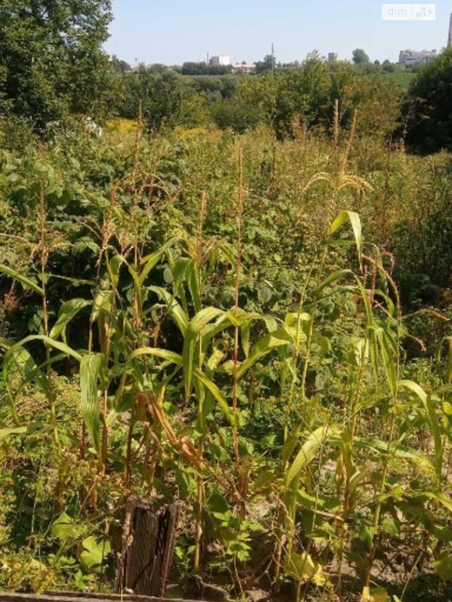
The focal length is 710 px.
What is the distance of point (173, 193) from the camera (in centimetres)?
520

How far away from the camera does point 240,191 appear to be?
87.9 inches

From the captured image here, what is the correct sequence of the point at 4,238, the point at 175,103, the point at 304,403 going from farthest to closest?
1. the point at 175,103
2. the point at 4,238
3. the point at 304,403

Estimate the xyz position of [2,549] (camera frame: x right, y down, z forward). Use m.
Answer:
(-0.76, 0.85, 2.40)

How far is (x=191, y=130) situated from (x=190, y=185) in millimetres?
10360

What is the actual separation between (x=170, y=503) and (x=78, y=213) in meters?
3.12

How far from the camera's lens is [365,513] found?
9.14 feet

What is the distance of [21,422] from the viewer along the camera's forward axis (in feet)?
10.5

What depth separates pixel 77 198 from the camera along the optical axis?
5.12 m

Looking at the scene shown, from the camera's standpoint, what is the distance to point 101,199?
475cm

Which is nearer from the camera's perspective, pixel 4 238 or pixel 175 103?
pixel 4 238

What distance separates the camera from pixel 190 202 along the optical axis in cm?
558

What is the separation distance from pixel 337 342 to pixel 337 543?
194 centimetres

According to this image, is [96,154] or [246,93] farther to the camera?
[246,93]

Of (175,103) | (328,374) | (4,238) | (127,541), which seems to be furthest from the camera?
(175,103)

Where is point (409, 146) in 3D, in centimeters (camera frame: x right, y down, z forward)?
(662, -557, 2548)

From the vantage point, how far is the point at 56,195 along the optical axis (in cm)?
504

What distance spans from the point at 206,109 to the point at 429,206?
67.2 feet

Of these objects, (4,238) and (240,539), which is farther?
(4,238)

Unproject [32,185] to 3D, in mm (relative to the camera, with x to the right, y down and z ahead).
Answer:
(-1439, -859, 5250)

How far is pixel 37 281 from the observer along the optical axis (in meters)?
4.74

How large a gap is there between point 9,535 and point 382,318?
11.1 feet

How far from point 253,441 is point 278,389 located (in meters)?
0.98
